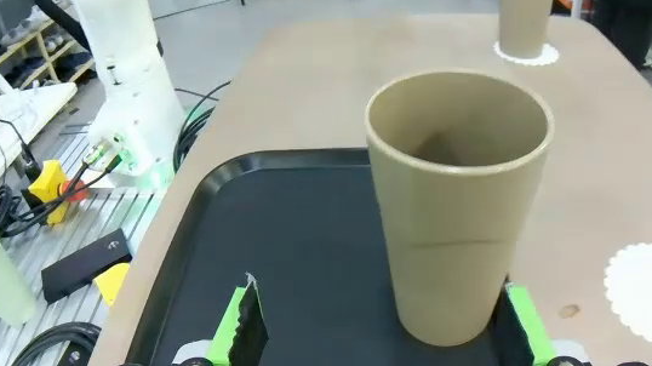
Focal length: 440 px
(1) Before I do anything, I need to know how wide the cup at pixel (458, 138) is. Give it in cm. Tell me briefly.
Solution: The cup at pixel (458, 138) is approximately 7.2 cm in width.
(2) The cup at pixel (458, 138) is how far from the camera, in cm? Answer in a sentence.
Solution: Relative to the camera, the cup at pixel (458, 138) sits at a depth of 24.1 cm.
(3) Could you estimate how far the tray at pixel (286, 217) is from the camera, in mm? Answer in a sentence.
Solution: The z-distance from the camera to the tray at pixel (286, 217) is 367 mm.
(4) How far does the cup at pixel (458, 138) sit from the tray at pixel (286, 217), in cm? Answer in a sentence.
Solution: The actual distance between the tray at pixel (286, 217) and the cup at pixel (458, 138) is close to 18.4 cm.
